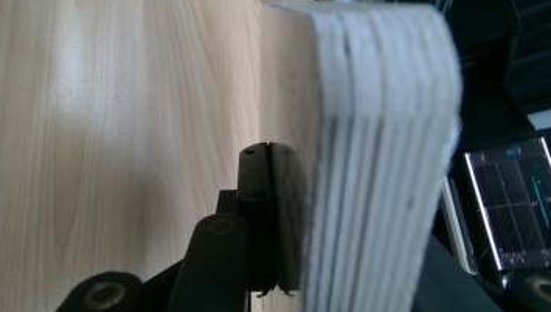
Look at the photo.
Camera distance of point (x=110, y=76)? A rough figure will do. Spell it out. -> twenty-one centimetres
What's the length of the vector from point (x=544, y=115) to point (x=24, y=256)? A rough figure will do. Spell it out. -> two hundred forty-two centimetres
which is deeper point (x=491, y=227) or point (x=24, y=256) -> point (x=491, y=227)
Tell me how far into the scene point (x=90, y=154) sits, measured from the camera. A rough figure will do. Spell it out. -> eighteen centimetres
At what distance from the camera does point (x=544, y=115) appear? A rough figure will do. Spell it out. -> one hundred ninety-three centimetres
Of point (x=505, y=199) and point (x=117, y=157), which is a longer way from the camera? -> point (x=505, y=199)
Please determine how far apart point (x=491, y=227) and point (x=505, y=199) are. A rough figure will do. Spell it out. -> seventeen centimetres
